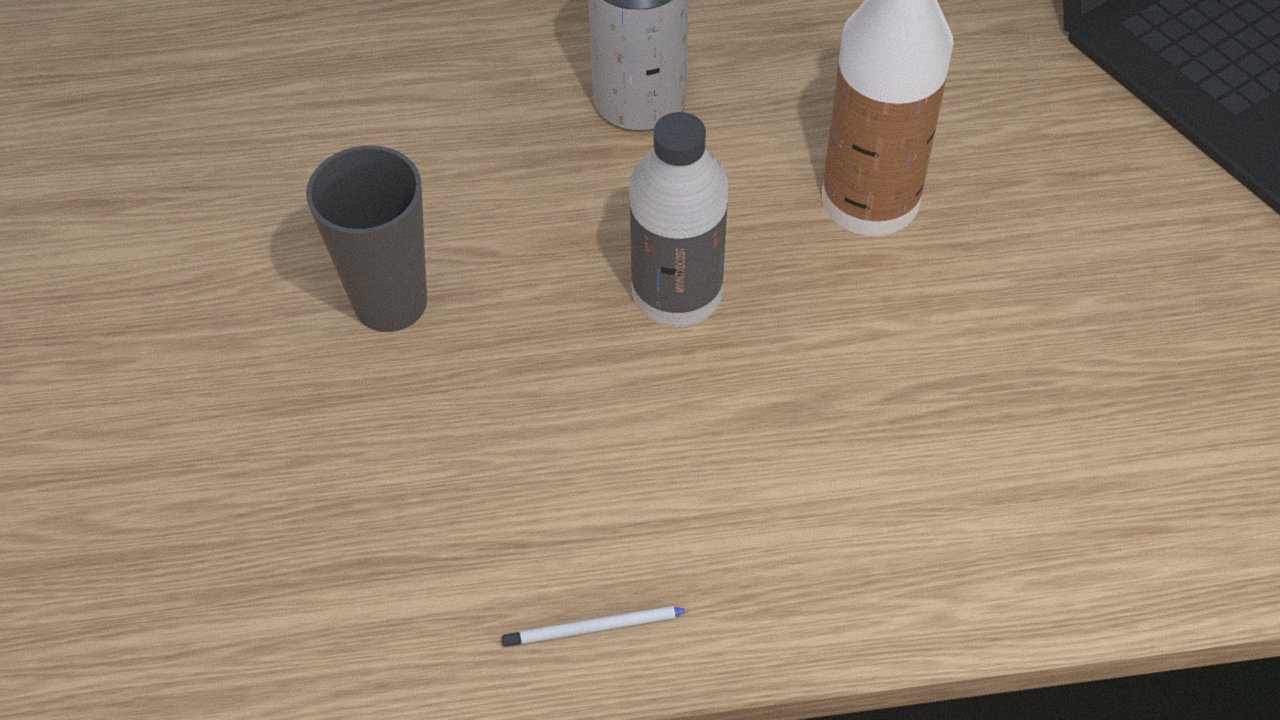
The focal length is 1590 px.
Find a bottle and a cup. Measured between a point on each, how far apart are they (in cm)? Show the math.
Bottle: at (678, 225), depth ≈ 93.2 cm
Cup: at (381, 252), depth ≈ 93.8 cm
Gap in the image plane ≈ 17.6 cm
Depth gap = 93.8 − 93.2 = 0.6 cm
Total distance = √(gap in the image plane² + depth gap²) = √(17.6² + 0.6²) = 17.6 cm
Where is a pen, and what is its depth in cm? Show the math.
Location: (591, 625)
Opposite edges: (502, 640), (688, 609)
Apparent span = √((688 − 502)² + (640 − 609)²) = 189 px
True span ≈ 10.6 cm
Depth = focal length × true span ÷ apparent span = 1590 × 10.6 ÷ 189 = 89.2 cm
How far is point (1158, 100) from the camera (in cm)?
110.8
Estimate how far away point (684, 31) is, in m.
1.056
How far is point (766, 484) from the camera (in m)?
0.950
